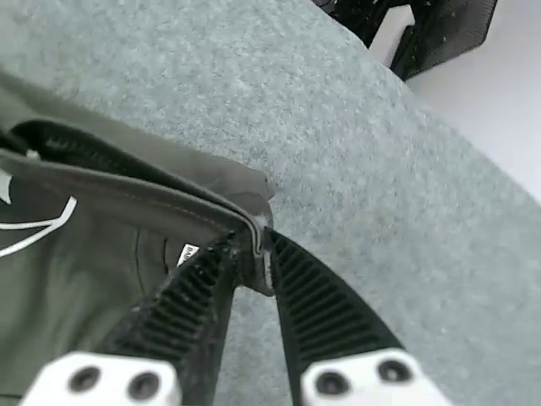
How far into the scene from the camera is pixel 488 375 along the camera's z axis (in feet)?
1.281

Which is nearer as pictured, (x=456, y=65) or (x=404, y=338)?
(x=404, y=338)

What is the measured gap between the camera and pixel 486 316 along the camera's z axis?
39.5 cm

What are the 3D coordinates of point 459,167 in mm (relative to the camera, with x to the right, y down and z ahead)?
(201, -31, 399)

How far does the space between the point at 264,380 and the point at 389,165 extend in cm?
21.9

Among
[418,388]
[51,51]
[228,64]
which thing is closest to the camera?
[418,388]

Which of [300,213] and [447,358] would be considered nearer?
[300,213]

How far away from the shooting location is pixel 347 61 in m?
0.354

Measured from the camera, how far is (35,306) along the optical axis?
24.1cm

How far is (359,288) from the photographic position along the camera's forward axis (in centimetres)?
34.1

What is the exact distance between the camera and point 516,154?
32.28 inches

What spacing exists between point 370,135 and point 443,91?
80.0cm

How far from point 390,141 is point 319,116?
79 mm

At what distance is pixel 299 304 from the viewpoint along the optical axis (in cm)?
9.8

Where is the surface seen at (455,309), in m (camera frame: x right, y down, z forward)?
(0.187, 0.111, 0.381)

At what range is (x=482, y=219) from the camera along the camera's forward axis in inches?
16.02

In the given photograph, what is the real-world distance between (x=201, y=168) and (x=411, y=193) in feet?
0.714
